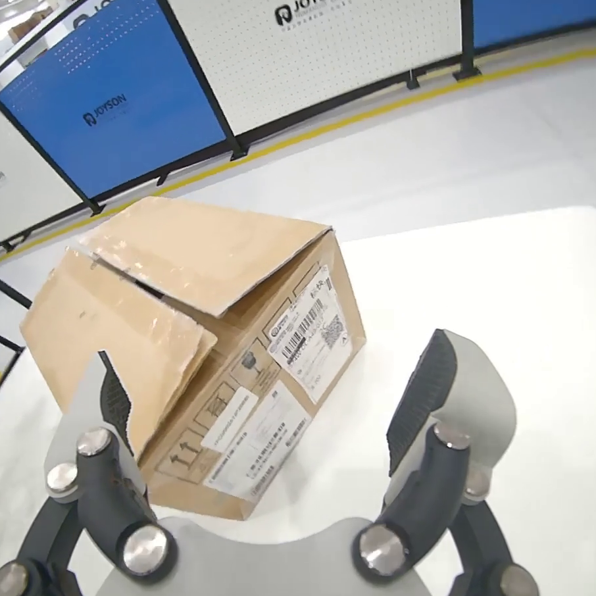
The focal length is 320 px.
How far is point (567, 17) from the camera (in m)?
1.440
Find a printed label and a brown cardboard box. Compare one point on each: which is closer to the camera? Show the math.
Printed label: pixel (266, 439), depth ≈ 28.5 cm
Brown cardboard box: pixel (225, 354), depth ≈ 21.7 cm
Comparison: 21.7 < 28.5
Closer: brown cardboard box
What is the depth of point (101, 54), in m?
1.796
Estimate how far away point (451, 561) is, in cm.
23.6
